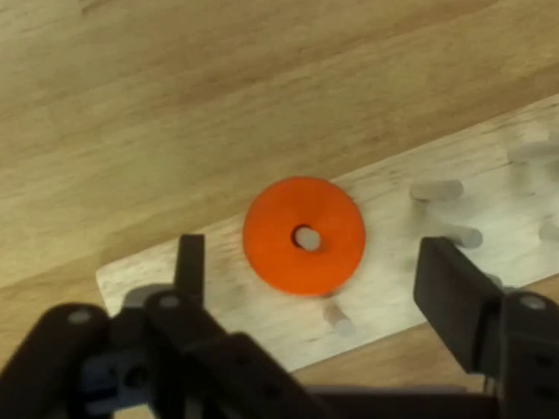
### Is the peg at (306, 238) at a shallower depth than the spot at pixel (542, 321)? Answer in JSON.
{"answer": false}

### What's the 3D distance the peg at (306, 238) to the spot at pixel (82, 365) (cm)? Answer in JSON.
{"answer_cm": 9.6}

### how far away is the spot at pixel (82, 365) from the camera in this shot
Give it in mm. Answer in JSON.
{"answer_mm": 100}

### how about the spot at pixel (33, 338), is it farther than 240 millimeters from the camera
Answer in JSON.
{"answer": false}

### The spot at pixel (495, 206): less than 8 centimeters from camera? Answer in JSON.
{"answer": false}

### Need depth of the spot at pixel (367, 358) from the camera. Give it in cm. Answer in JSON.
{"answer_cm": 19.6}

